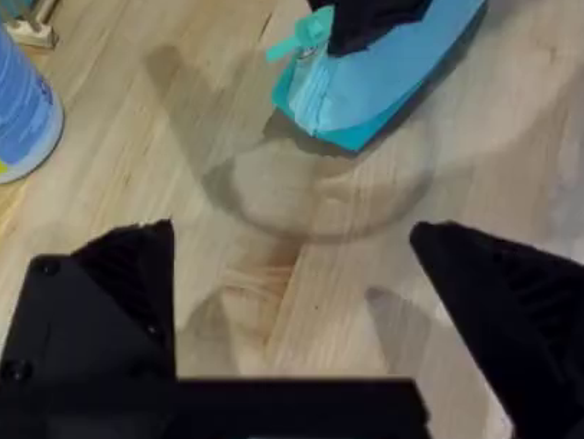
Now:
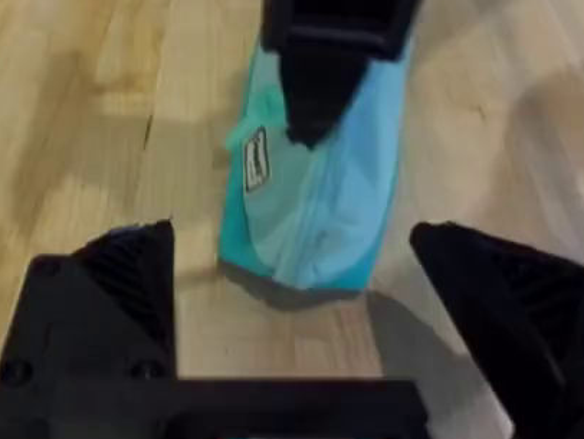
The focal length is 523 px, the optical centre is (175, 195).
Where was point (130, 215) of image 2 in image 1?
[235, 90]
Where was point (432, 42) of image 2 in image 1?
out of view
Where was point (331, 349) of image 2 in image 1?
[345, 208]
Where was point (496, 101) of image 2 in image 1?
[574, 46]
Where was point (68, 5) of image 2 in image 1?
out of view
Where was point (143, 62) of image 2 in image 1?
out of view
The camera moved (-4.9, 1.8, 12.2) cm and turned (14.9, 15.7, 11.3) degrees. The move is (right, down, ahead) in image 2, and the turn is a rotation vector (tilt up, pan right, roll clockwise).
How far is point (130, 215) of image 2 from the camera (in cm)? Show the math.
In image 1: (235, 90)
Lens distortion: small
Corrected for the turn = (235, 90) rotated by (-14.9, -15.7, -11.3) degrees = (83, 232)
Parallax in x = 83 − 130 = -47 px
Pixels from centre = 83 − 175 = -92 px
Depth = (focal length × move right − pixels from centre × move ahead) / parallax = (523 × (-4.9) − (-92) × 12.2) / (-47) = (-2562.7 − (-1122.4)) / (-47) = -1440.3 / (-47) = 30.6 cm
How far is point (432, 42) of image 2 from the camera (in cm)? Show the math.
In image 1: out of view, so can't triangulate
Depth ≈ 37.0 cm
